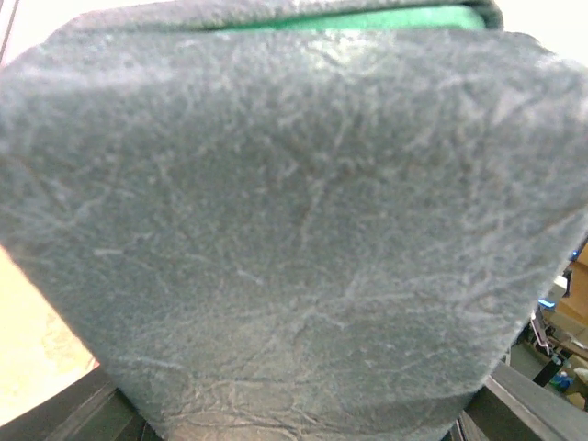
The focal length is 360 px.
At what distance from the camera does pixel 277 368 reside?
0.193 feet

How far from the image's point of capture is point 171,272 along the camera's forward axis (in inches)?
1.92

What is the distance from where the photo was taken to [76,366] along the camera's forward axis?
50.1 cm

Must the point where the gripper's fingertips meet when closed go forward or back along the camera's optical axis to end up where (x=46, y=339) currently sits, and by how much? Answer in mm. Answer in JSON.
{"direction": "forward", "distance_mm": 419}

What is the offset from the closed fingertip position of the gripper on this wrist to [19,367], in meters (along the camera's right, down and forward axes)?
(-0.359, 0.155, 0.365)

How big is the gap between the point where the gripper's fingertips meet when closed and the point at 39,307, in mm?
619

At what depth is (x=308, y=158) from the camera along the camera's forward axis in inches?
1.60

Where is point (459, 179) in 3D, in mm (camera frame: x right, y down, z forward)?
(19, -5, 41)

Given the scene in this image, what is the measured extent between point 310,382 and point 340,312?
1.7cm

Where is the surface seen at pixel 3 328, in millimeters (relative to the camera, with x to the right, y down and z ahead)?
(-407, 149, 494)

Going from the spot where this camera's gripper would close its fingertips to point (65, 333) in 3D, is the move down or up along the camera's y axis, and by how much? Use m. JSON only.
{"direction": "down", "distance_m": 0.137}

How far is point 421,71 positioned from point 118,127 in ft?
0.115

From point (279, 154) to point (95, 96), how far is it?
0.071 feet

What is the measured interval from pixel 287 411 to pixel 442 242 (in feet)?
0.143

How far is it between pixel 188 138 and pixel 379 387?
0.051 meters

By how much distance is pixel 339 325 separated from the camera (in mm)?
53

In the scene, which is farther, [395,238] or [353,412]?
[353,412]

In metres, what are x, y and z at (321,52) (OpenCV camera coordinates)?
(0.003, -0.020, 0.042)

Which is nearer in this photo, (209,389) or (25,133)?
(25,133)

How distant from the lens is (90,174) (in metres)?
0.042

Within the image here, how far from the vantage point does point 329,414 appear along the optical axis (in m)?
0.067

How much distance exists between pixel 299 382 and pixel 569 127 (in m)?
0.053

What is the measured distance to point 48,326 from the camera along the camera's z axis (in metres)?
0.534

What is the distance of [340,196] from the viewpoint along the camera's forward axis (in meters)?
0.043

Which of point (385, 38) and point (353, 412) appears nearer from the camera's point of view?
point (385, 38)
